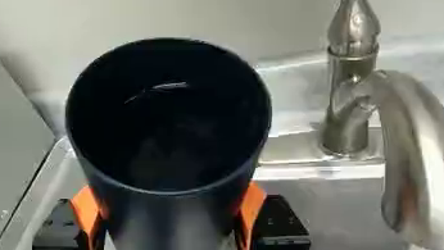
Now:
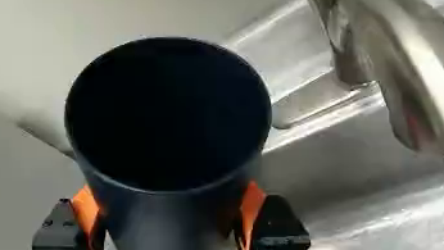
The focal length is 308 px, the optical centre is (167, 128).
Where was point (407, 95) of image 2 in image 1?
[408, 181]
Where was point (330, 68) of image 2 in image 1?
[311, 129]
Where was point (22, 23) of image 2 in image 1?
out of view
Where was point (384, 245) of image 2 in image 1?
out of view
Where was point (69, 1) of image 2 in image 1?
out of view
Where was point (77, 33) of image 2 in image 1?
out of view
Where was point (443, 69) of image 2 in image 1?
out of view
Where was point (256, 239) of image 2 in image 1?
on the gripper
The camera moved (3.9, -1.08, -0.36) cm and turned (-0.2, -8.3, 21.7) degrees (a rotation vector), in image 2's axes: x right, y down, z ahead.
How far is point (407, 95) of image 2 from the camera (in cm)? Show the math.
In image 1: (408, 181)
Lens distortion: small
Without the rotation = (408, 181) rotated by (0.2, 8.3, -21.7) degrees = (492, 72)
Parallax in x = 492 − 407 = 85 px
Pixels from centre = 492 − 167 = 325 px
Depth = (focal length × move right − pixels from centre × move ahead) ÷ parallax = (308 × 3.9 − 325 × (-0.36)) ÷ 85 = (1201.2 − (-117)) ÷ 85 = 1318.2 ÷ 85 = 15.5 cm
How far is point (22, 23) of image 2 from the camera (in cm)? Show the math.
In image 1: out of view, so can't triangulate
Depth ≈ 45.1 cm
